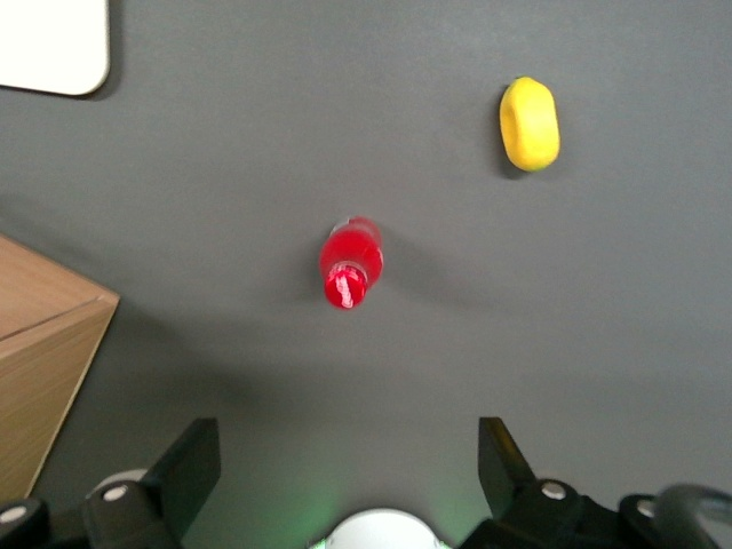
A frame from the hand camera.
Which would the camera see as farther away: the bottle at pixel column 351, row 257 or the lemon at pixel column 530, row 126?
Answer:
The lemon
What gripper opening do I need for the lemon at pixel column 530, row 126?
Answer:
Approximately 49mm
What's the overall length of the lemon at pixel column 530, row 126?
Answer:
Approximately 85mm
